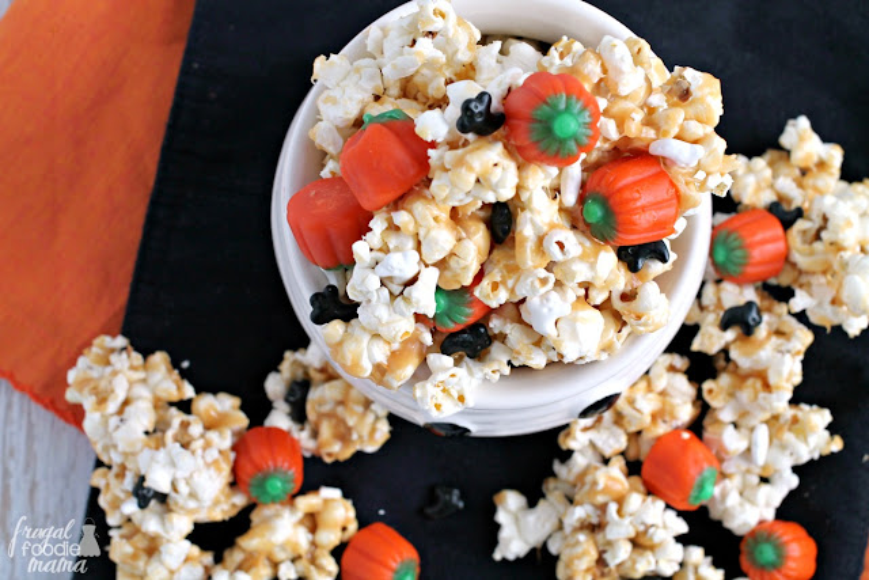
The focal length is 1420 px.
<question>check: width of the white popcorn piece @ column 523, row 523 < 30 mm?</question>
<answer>Yes</answer>
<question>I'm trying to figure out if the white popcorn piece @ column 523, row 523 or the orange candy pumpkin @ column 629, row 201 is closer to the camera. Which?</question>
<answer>The orange candy pumpkin</answer>
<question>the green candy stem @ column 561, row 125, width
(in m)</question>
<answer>Roughly 0.013 m</answer>
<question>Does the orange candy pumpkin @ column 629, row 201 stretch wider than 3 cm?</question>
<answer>No</answer>
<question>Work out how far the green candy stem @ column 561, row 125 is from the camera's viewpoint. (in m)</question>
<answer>Roughly 0.282 m</answer>
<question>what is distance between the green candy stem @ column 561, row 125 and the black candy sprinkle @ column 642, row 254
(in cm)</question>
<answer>Roughly 3.9 cm</answer>
